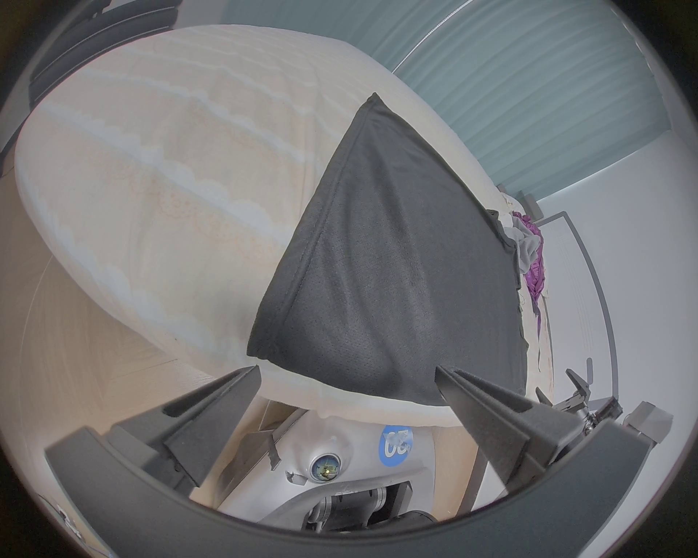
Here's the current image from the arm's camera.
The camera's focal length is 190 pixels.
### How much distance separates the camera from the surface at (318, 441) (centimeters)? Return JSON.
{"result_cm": 23.1}

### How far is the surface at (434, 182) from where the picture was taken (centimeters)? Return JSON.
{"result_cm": 27.5}

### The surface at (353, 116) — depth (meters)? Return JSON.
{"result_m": 0.219}

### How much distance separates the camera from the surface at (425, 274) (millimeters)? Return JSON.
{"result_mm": 179}

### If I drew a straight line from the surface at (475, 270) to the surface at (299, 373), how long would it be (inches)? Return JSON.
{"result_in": 11.3}

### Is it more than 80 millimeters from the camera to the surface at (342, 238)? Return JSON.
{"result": true}

